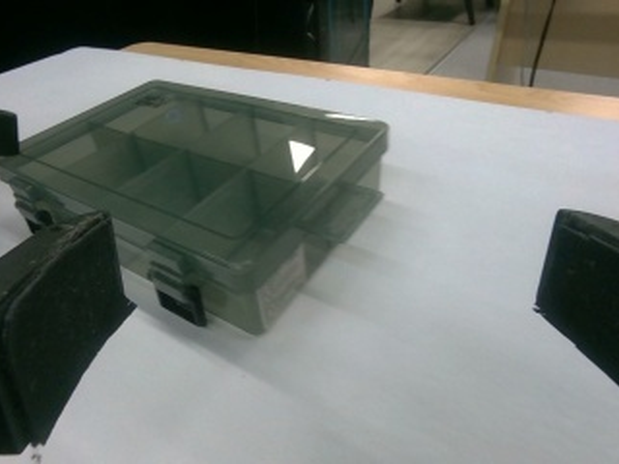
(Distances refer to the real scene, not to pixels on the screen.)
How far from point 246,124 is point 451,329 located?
0.176 metres

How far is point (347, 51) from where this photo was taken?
189.4 centimetres

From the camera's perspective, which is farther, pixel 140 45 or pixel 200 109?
pixel 140 45

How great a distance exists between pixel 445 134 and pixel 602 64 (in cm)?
127.7

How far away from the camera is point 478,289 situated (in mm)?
202

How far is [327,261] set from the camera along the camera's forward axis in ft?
0.733

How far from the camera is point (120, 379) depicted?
0.174m

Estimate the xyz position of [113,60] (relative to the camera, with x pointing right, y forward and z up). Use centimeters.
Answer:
(-24.8, 52.2, 21.6)

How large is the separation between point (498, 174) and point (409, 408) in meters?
0.178

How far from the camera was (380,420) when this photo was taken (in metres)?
0.155

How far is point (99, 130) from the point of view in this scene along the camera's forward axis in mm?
278

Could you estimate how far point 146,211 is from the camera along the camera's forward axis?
188 millimetres

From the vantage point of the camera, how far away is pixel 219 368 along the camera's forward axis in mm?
176

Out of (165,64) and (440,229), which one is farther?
(165,64)

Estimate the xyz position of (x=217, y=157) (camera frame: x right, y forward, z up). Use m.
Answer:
(-0.051, 0.234, 0.042)

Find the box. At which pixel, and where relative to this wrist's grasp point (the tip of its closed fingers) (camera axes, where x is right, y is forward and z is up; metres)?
[178, 165], offset (-0.081, 0.127, 0.045)

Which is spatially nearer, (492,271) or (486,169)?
(492,271)

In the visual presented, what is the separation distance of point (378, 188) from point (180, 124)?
0.463 feet
